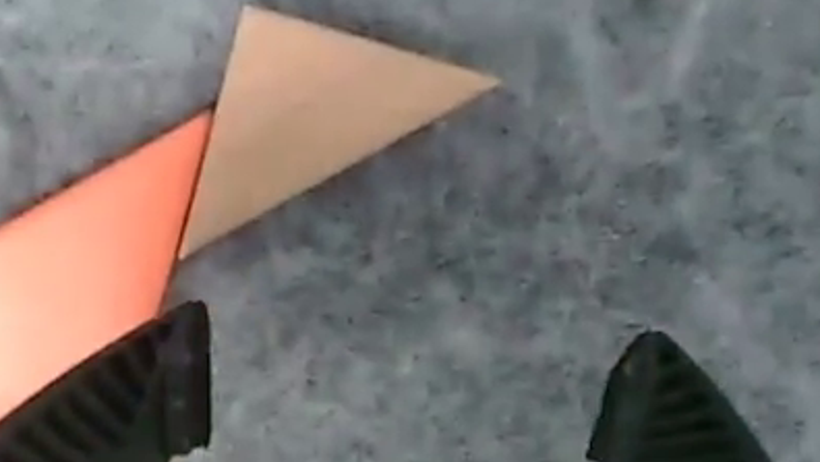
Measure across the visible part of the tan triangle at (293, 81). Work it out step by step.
Actual span ≈ 2.4 cm
Edge pixels: (252, 7), (342, 171)
Apparent span = √((342 - 252)² + (171 - 7)²) = 187 px
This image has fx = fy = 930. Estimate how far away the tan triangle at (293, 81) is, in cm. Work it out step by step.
Distance from the camera = focal length · actual span / apparent span = 930 · 2.4 / 187 = 11.9 cm
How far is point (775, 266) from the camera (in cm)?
13.5
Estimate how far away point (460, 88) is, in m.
0.122
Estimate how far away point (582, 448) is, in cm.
13.8
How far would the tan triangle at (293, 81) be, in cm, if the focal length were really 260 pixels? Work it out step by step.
Distance from the camera = focal length · actual span / apparent span = 260 · 2.4 / 187 = 3.3 cm
